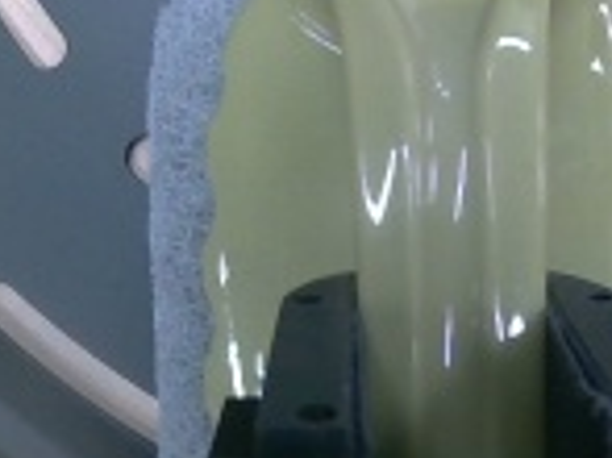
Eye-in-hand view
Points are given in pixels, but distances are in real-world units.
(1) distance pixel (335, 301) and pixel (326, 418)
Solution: ~19mm.
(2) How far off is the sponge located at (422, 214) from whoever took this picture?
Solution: ~91mm.
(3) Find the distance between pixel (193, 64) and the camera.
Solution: ~121mm.
